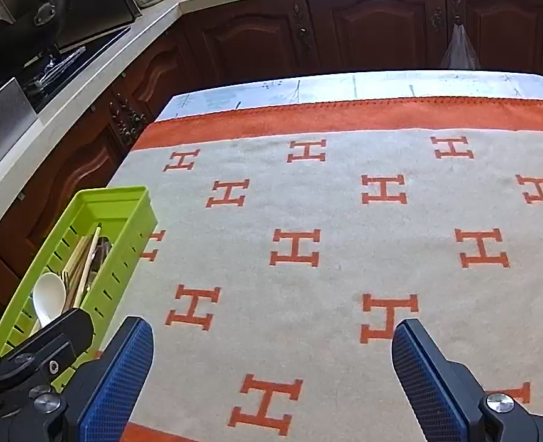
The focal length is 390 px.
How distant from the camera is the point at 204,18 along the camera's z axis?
963mm

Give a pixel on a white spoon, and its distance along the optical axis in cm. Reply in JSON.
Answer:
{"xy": [49, 296], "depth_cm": 36.2}

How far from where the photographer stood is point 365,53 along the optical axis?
96.6 cm

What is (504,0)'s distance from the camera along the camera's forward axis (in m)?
0.754

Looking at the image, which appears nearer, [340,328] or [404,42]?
[340,328]

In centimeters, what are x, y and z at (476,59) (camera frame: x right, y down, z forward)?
(56.7, -45.1, 89.2)

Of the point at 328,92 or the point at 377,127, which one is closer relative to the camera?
the point at 377,127

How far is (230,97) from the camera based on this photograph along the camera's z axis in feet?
2.052

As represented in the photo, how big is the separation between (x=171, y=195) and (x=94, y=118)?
0.331m

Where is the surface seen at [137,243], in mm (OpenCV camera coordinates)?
(-146, 24, 399)

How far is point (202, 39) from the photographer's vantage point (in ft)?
3.323

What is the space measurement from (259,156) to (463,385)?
422 millimetres

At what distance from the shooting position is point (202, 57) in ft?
3.461

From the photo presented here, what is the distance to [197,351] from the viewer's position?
0.310 metres

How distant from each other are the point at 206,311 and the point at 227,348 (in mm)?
45

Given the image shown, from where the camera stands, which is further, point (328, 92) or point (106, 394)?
point (328, 92)

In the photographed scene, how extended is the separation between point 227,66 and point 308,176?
30.55 inches

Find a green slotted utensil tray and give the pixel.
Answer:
(124,205)

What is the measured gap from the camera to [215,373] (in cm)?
29.3
